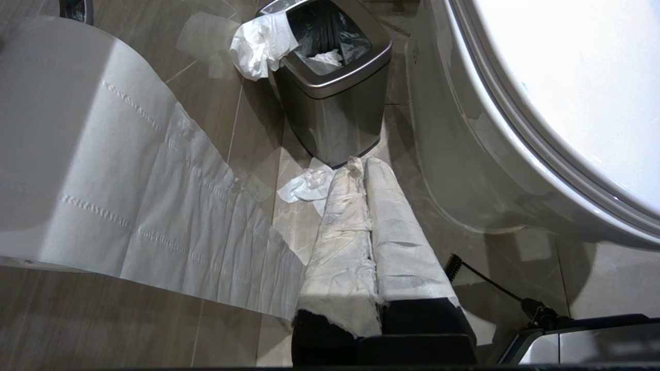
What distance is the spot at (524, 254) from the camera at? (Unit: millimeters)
about 686 mm
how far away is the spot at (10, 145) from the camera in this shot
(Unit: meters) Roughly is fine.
about 0.12 m
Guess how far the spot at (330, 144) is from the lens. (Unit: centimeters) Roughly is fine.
about 71 cm
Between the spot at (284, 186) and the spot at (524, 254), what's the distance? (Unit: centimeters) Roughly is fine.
about 54 cm
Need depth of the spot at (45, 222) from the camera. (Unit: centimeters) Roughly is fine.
about 12 cm
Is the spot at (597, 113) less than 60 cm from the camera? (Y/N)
Y
